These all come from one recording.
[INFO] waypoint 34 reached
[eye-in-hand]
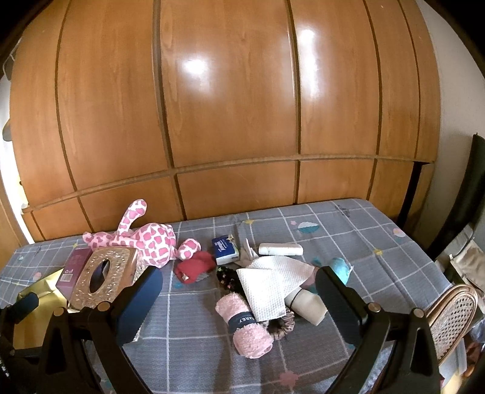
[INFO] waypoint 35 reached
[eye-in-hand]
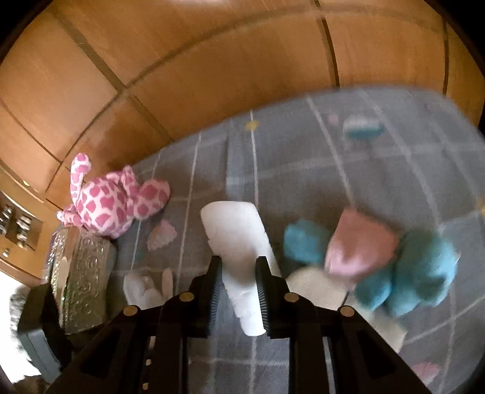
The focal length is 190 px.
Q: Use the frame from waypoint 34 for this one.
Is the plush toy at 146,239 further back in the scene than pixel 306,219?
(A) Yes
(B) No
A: (B)
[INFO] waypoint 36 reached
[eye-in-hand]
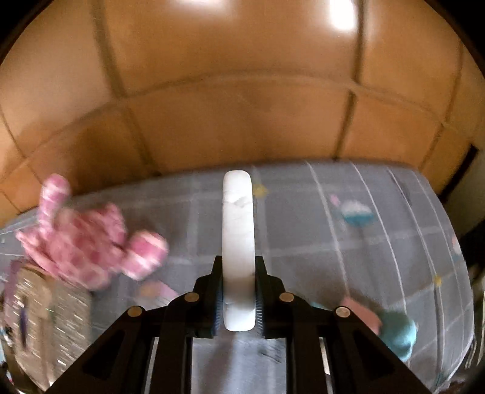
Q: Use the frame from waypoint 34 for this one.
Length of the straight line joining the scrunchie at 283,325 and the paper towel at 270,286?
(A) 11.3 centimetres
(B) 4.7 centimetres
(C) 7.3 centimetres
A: (C)
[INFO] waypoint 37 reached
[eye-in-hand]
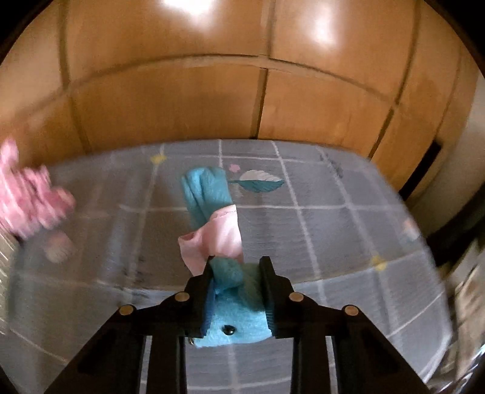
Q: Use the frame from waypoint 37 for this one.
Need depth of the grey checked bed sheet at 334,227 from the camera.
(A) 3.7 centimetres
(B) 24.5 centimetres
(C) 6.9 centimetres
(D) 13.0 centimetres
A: (B)
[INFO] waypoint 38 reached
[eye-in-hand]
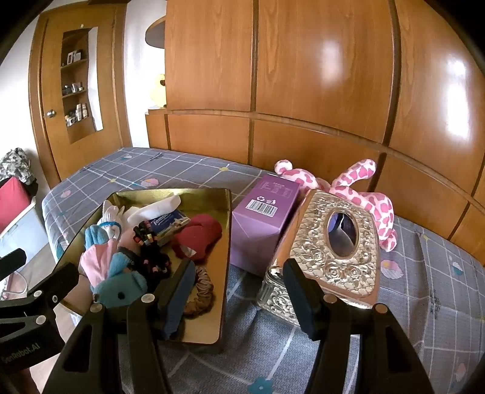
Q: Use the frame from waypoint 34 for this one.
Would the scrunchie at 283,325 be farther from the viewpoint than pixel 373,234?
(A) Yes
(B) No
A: (B)
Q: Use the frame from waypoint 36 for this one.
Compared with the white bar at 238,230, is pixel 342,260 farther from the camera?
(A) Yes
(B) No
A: (A)
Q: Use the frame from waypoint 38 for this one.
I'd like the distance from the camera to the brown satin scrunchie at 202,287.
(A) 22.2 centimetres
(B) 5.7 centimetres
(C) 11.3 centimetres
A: (A)
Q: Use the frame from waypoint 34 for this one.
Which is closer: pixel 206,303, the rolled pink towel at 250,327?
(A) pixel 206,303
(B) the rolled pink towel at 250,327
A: (B)
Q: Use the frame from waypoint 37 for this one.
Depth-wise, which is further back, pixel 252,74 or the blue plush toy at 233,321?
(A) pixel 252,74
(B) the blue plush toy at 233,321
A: (A)
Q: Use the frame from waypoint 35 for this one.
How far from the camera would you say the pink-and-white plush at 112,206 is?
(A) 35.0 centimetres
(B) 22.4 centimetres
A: (B)
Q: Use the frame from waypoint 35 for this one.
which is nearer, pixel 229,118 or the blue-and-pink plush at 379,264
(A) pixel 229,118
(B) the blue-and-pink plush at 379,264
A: (B)
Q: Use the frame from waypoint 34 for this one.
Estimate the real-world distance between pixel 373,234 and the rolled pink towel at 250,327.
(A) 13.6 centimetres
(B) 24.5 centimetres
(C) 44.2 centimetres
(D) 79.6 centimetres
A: (C)
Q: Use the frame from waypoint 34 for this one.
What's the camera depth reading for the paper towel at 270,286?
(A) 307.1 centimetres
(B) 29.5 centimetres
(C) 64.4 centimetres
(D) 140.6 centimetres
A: (B)
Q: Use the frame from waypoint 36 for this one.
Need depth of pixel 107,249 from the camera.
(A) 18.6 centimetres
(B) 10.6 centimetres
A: (A)
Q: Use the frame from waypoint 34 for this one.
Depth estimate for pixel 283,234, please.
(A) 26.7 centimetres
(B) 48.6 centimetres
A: (B)
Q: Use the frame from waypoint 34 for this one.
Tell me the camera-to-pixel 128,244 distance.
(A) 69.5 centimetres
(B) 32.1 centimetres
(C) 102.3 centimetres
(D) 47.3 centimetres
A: (B)
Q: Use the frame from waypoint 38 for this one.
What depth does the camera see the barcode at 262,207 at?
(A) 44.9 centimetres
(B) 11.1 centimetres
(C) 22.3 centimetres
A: (C)
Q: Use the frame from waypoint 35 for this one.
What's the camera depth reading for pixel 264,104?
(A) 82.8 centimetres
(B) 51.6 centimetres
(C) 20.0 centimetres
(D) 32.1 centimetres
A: (D)
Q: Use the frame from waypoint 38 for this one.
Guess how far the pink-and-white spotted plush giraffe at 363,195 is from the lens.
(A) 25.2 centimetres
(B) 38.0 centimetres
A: (A)
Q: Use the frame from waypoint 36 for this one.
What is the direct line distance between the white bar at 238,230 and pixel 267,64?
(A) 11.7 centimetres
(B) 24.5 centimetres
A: (B)
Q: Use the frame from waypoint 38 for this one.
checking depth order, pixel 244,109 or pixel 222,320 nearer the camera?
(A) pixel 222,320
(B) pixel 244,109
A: (A)
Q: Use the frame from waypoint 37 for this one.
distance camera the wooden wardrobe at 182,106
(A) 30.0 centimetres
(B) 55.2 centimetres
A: (A)
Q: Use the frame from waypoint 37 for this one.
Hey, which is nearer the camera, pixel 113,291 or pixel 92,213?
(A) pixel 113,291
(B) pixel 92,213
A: (A)
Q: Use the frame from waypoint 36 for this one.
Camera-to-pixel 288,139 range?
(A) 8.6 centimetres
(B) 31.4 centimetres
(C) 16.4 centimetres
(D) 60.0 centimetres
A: (B)
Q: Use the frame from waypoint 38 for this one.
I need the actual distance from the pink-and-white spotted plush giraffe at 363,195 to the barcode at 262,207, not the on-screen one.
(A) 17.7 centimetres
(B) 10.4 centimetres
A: (A)
